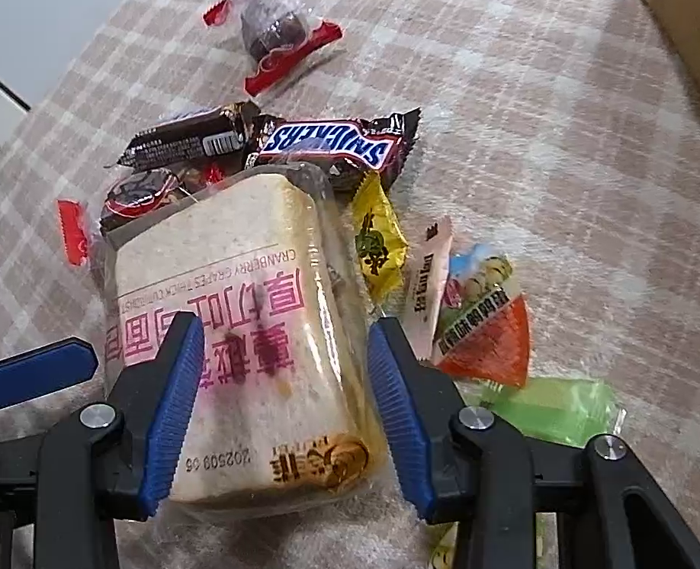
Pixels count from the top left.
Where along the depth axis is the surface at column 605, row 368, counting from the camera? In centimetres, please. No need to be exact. Estimated at 14 centimetres.
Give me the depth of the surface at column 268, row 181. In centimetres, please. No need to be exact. Looks like 15 centimetres.
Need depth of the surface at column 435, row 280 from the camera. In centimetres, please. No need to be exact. Close to 15 centimetres.
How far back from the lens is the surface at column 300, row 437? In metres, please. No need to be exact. 0.12 metres.
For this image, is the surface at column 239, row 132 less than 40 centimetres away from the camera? yep
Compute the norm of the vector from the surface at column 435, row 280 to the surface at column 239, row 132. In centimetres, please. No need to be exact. My estimate is 11 centimetres.
